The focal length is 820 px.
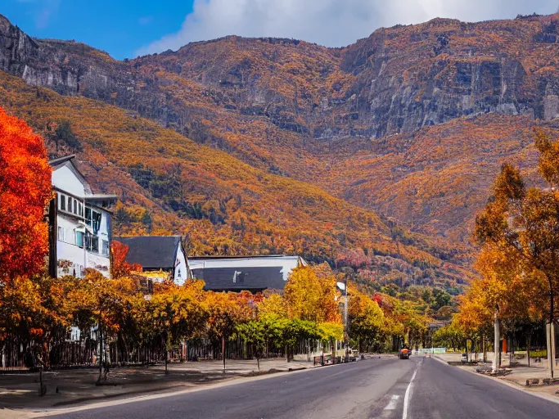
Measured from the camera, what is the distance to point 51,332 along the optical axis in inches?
1365

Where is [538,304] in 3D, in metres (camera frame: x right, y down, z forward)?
(14.70, 5.42, 46.71)

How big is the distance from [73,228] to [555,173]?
41.2 metres

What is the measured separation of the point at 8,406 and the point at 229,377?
1023 inches

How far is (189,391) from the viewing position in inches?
1454

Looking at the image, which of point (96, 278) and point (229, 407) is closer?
point (229, 407)

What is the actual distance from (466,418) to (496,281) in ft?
123

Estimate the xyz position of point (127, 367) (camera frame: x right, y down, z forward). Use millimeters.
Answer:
(-11175, 11565, 60318)

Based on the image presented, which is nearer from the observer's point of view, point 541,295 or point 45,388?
point 45,388

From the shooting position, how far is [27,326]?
1325 inches

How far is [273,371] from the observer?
63688mm

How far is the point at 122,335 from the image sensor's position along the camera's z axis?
1747 inches

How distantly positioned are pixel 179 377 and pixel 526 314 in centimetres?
2522

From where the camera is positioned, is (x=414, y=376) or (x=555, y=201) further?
(x=414, y=376)

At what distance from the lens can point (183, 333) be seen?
5232 cm

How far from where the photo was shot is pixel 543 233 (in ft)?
142

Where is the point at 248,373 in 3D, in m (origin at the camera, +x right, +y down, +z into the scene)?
(-2.17, 11.44, 57.28)

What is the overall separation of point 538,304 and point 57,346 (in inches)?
1095

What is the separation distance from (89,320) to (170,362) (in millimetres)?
36904

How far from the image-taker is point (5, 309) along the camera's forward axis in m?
32.8

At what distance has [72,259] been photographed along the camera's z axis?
68.5 meters

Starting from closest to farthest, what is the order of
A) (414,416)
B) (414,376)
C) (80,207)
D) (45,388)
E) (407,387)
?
1. (414,416)
2. (45,388)
3. (407,387)
4. (414,376)
5. (80,207)

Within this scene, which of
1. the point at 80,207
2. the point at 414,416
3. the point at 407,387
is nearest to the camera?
the point at 414,416
